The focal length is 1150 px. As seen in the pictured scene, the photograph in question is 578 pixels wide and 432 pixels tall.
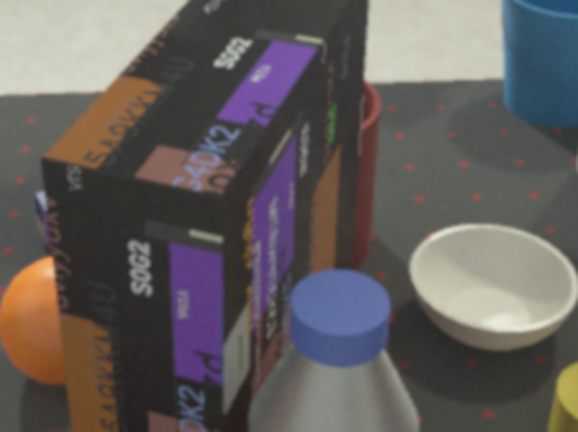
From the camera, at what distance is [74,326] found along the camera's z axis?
1.270ft

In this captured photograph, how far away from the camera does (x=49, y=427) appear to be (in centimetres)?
53.2

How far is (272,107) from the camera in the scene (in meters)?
0.37

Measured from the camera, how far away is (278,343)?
440mm

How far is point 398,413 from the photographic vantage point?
0.37 meters

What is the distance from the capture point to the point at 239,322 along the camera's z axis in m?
0.38

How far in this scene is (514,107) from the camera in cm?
75.3

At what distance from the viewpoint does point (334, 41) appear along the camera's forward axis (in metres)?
0.43

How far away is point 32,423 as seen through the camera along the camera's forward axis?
0.53 meters
